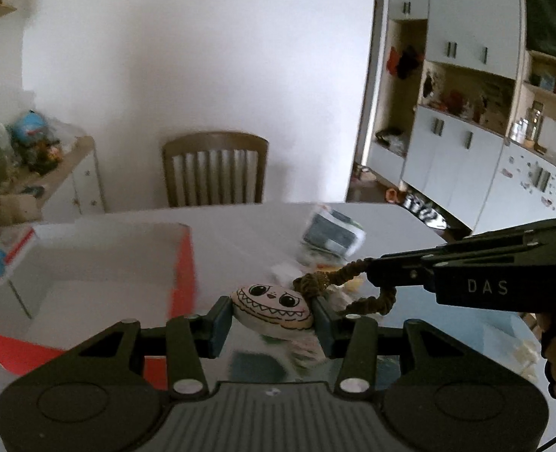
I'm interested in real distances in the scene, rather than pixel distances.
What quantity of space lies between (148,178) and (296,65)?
0.831 meters

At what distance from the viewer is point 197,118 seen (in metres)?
1.112

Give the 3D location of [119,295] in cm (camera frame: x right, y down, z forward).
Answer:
(-24.0, 10.3, 37.3)

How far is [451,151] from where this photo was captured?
198.1 centimetres

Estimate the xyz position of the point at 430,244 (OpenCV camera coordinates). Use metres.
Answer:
(0.350, 0.040, 0.583)

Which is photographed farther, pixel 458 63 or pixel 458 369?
pixel 458 63

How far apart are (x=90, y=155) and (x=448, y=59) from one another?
2600 millimetres

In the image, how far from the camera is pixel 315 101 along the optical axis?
1.232 meters

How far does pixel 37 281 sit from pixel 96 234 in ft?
0.464

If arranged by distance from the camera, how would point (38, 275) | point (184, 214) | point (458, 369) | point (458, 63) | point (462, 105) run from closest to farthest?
point (458, 369), point (38, 275), point (184, 214), point (458, 63), point (462, 105)

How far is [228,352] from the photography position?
323 mm

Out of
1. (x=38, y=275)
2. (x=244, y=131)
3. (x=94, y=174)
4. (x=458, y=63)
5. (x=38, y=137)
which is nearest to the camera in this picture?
(x=38, y=275)

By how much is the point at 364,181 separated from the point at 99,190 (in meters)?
2.529

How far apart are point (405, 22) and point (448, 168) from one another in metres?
1.645

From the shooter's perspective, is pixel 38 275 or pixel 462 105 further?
pixel 462 105

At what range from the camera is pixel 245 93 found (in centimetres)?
112.3

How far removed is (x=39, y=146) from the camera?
71.0cm

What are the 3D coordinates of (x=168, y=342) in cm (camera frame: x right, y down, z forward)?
(-3.5, 3.7, 8.0)

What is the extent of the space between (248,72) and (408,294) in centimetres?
105.1

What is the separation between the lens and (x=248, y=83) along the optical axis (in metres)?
1.100

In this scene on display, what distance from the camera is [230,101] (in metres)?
1.119

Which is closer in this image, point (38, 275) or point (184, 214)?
point (38, 275)

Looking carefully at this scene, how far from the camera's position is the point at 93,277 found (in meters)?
0.383
